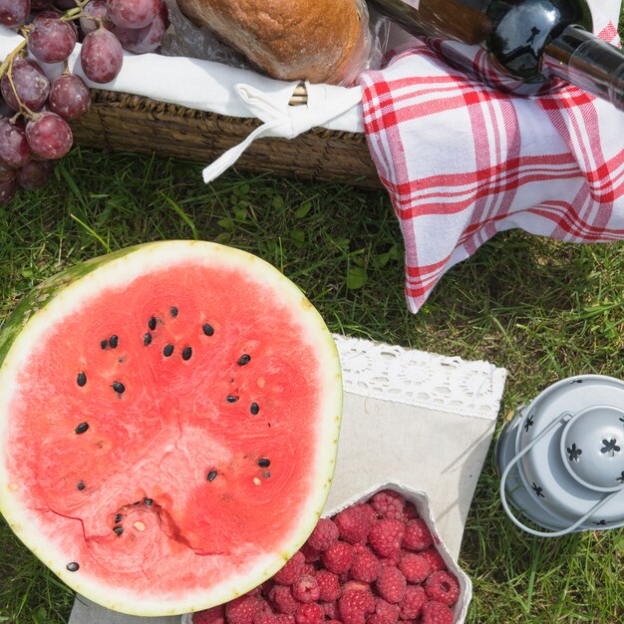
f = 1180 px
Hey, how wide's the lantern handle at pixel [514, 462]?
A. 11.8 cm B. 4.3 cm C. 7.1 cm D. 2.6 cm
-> C
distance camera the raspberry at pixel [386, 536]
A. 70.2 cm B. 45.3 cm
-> A
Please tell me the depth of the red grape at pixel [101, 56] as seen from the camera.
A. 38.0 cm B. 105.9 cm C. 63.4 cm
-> C
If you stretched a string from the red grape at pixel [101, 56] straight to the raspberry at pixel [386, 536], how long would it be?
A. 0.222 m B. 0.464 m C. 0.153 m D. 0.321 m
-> D
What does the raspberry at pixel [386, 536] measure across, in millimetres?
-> 19 mm
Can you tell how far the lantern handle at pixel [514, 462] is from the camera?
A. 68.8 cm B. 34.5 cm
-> A
